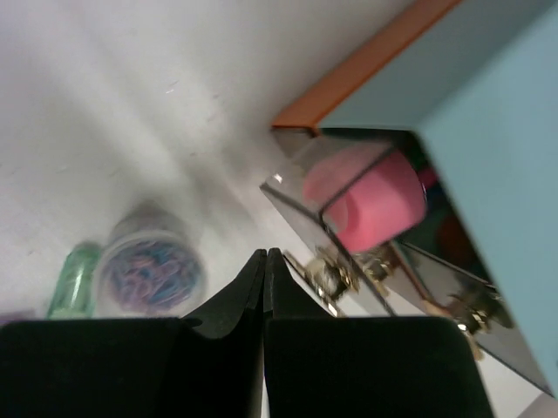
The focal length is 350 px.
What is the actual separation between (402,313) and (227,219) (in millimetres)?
191

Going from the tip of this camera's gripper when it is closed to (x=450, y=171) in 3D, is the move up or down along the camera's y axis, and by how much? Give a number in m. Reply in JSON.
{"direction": "up", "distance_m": 0.032}

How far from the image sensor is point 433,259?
16.7 centimetres

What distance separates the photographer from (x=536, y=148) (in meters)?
0.119

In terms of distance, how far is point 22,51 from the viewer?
0.180 metres

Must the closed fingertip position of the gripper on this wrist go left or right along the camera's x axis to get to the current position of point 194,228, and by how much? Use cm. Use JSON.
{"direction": "left", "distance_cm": 5.3}

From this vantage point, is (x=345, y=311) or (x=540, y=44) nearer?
(x=540, y=44)

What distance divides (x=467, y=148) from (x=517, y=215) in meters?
0.039

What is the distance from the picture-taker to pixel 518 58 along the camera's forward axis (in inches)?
4.17

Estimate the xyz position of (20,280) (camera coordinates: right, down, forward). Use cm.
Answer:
(-15.7, 4.2, 20.5)

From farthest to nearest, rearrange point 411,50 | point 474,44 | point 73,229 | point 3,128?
point 73,229
point 3,128
point 411,50
point 474,44

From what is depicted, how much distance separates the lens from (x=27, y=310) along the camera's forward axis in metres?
0.210

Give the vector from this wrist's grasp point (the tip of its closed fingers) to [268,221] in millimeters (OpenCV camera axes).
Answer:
(-3, -12, 103)

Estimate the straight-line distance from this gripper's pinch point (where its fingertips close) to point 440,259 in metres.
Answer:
0.082

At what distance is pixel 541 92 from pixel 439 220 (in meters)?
0.055

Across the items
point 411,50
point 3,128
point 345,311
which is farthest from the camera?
point 345,311

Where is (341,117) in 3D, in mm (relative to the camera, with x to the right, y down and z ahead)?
(26, -40, 148)

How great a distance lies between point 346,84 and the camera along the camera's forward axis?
0.598ft

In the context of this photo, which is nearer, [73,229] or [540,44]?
[540,44]

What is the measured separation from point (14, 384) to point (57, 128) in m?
0.203

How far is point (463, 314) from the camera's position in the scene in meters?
0.175

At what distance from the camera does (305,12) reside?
0.225m

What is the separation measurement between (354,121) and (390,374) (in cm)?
11.8

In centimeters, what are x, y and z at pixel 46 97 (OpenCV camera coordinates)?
(-13.0, -6.3, 18.9)

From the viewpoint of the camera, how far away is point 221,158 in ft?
0.752

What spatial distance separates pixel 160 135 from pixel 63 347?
198mm
